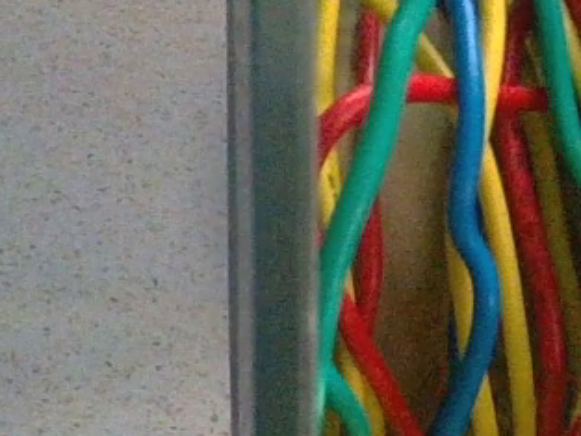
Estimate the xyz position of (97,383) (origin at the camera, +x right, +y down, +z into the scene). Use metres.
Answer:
(-0.097, 0.083, 0.352)

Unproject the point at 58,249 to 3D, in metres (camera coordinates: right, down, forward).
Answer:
(-0.126, 0.017, 0.389)

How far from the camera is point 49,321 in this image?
0.362m

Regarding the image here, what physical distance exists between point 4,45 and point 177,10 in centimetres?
13.2

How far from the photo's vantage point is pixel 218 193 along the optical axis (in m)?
0.453

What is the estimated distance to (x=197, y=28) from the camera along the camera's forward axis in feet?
1.761

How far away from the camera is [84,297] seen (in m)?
0.377

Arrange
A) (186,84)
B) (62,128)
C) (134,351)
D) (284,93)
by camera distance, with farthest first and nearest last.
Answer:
(186,84)
(62,128)
(134,351)
(284,93)

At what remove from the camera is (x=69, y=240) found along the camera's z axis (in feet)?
1.295

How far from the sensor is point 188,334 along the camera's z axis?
0.387 m

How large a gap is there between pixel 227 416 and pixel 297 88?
0.344 metres

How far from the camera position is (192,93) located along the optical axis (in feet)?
1.625

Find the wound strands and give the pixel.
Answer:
(563, 329)

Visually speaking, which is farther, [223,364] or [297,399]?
[223,364]

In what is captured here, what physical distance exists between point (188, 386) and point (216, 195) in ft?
0.429

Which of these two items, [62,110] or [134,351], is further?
[62,110]

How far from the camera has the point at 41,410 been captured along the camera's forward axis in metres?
0.334

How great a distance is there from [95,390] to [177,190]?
14.1cm
